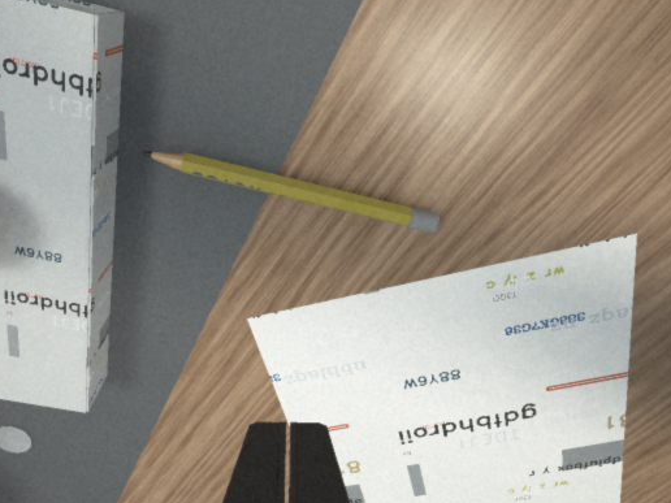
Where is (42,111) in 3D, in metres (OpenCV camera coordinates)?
(-0.116, -0.055, 0.188)

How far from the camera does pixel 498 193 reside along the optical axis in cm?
24.9

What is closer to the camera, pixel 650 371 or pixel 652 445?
pixel 650 371

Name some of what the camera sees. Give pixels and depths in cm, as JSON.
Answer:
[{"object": "book", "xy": [26, 167], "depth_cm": 19.8}, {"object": "coin", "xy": [12, 438], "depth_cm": 30.9}, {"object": "pencil", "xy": [298, 190], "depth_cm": 23.2}]

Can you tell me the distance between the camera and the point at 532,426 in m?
0.33

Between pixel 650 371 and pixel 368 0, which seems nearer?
pixel 368 0

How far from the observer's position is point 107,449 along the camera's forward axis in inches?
12.61

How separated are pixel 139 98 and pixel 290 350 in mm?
158

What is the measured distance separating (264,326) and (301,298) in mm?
29

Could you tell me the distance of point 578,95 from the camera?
0.750 feet

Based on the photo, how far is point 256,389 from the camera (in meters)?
0.30

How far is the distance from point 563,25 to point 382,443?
25.9 centimetres

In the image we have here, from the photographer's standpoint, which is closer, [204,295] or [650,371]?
[204,295]

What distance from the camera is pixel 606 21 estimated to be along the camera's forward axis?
21.5 cm

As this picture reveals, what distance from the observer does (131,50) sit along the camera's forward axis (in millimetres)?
207

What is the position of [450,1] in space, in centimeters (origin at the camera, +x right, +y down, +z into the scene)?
(4.7, -10.2, 20.7)

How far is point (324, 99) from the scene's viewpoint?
0.731 ft

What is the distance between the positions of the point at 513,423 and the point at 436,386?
0.06m
